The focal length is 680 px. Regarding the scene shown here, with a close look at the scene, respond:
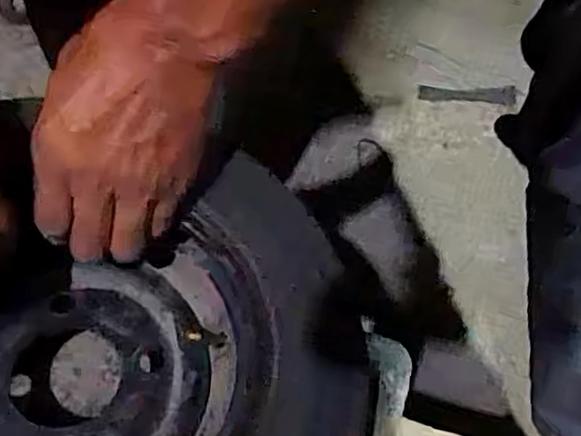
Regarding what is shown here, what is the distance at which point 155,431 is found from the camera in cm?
38.1

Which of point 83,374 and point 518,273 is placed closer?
point 83,374

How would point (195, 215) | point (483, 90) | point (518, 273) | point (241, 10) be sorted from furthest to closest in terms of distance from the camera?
point (483, 90), point (518, 273), point (195, 215), point (241, 10)

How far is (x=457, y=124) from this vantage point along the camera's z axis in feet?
3.801

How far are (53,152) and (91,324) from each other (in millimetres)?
125

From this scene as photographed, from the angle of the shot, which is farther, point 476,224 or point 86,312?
point 476,224

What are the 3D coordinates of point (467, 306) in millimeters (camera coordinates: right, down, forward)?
(252, 127, 966)

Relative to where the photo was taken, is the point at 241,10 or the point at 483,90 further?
the point at 483,90

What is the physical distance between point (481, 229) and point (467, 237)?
0.025m

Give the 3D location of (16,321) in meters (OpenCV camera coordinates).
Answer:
(-0.168, 0.064, 0.413)

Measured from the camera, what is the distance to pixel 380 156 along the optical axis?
1100mm

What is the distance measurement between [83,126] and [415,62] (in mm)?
1017

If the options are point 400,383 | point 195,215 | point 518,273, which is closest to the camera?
point 195,215

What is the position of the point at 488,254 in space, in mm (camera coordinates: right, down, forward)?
(294, 54, 1008)

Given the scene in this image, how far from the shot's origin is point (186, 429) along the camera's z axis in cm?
37.9

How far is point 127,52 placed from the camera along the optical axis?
1.102 feet

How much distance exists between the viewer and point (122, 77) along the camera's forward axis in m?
0.340

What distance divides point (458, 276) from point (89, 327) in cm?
71.3

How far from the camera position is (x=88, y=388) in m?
0.435

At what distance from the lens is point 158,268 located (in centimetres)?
44.0

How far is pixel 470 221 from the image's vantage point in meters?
1.059

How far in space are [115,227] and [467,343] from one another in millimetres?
679

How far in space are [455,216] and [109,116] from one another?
82.1 centimetres
